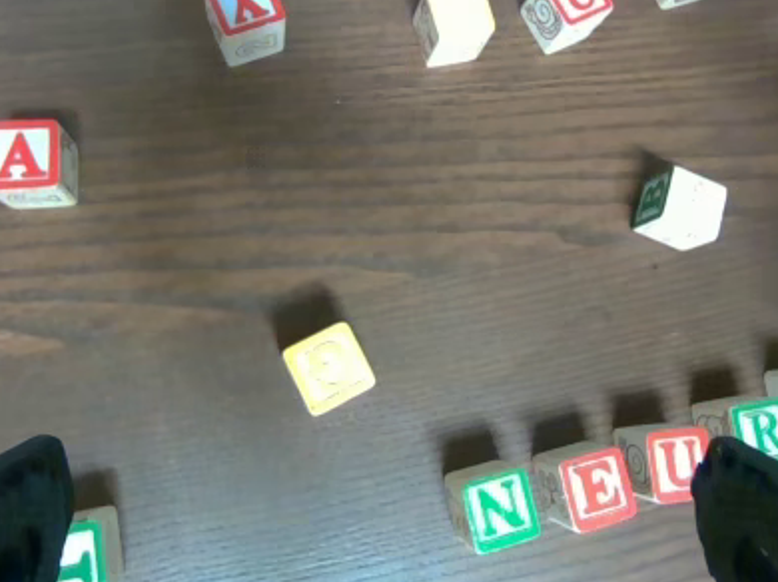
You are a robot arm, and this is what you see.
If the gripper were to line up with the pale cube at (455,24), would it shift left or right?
right
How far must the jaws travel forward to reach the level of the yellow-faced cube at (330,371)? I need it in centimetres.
14.8
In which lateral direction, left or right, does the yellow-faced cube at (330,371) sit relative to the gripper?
left
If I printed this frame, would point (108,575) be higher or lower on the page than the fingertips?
lower
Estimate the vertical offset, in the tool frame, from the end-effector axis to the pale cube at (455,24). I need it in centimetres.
up by 3.1
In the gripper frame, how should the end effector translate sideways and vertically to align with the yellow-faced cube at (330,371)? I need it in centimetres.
left by 1.9, then down by 9.3
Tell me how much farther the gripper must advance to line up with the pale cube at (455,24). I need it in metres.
0.255
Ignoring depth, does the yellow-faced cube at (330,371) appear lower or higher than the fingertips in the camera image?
higher
